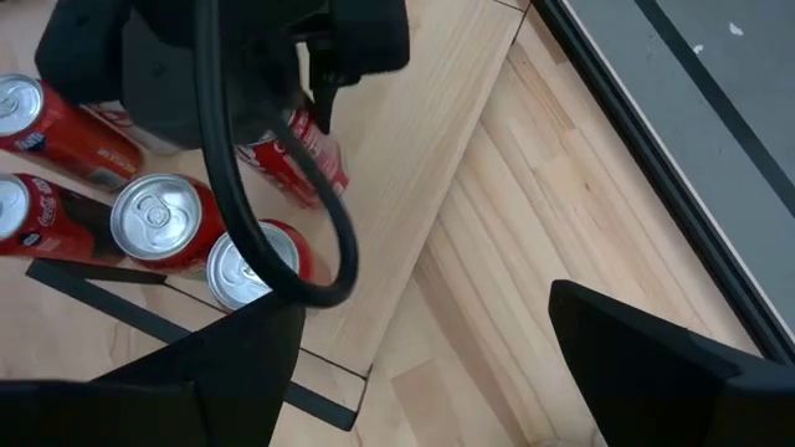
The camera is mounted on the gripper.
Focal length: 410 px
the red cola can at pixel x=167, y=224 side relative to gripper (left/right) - Left
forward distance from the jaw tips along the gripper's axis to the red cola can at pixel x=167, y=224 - 0.13 m
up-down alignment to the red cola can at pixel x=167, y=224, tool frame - Down 0.03 m
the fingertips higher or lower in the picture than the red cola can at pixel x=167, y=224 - Lower
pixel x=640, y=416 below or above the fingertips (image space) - Below
